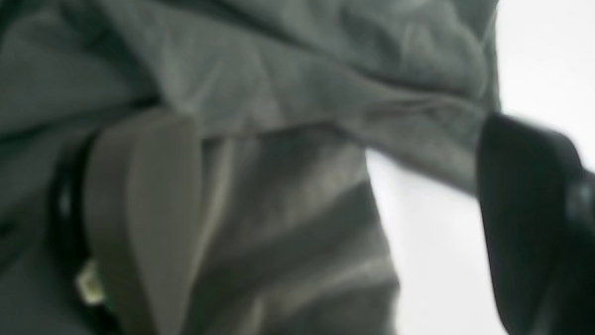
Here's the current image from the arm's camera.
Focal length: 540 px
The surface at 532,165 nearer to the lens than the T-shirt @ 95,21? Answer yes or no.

yes

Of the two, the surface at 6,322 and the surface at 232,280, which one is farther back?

the surface at 232,280

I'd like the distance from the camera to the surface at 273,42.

21.5 centimetres

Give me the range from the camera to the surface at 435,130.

23.2 centimetres

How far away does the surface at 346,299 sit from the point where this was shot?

18.7 centimetres

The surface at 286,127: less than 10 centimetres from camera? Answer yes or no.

no

